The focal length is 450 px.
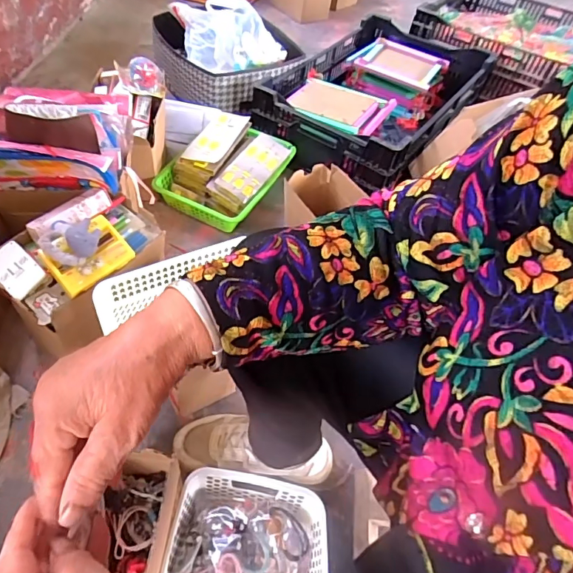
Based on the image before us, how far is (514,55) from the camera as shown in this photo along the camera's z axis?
1.316 m

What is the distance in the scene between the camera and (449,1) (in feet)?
4.944

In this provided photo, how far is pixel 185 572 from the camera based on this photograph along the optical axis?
1.947ft

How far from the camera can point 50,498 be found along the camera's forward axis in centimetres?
24.7

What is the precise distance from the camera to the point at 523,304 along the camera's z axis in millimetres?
244

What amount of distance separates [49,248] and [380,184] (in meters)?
0.748

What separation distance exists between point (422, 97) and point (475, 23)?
0.380m

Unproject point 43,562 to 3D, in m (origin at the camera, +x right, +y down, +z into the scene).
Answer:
(-0.133, 0.149, 0.247)

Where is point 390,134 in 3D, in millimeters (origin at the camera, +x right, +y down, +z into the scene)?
(300, -451, 1341)

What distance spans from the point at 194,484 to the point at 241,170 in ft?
2.144

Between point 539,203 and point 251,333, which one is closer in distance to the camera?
point 539,203

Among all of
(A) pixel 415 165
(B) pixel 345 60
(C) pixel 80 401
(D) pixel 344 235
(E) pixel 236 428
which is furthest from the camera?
(B) pixel 345 60

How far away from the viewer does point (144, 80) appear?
0.921 meters

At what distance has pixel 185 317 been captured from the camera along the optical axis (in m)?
0.268

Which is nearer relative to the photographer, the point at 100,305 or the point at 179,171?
the point at 100,305

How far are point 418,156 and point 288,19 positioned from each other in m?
1.192

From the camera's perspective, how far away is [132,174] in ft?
2.741

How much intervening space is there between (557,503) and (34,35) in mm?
1823

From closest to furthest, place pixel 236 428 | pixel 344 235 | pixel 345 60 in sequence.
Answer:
pixel 344 235
pixel 236 428
pixel 345 60

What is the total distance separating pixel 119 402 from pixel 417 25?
4.936ft

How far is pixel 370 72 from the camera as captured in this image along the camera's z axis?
1.340m

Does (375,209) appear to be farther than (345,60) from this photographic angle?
No

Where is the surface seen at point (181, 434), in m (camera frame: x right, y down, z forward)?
(-0.168, 0.230, 0.723)
